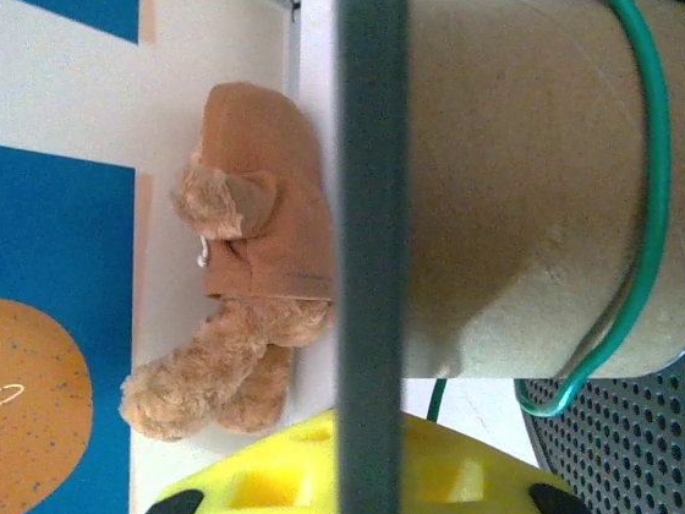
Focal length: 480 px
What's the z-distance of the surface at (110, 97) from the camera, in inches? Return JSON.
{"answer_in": 15.7}
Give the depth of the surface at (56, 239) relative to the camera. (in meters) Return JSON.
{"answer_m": 0.367}
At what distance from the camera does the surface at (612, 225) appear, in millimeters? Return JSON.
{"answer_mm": 77}
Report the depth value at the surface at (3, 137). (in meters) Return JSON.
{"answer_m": 0.342}
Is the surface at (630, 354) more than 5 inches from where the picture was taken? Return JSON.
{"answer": false}
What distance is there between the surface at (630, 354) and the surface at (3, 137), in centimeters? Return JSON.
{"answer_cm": 39.9}
